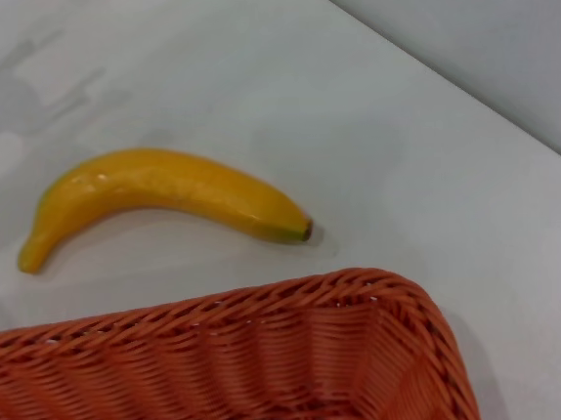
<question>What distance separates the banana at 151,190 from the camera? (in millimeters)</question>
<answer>383 mm</answer>
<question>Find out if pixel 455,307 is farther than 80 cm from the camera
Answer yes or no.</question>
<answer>no</answer>
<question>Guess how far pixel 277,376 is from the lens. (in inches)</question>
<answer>12.2 in</answer>
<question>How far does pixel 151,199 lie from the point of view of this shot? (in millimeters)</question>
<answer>389 mm</answer>
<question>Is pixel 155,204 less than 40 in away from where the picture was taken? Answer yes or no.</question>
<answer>yes</answer>
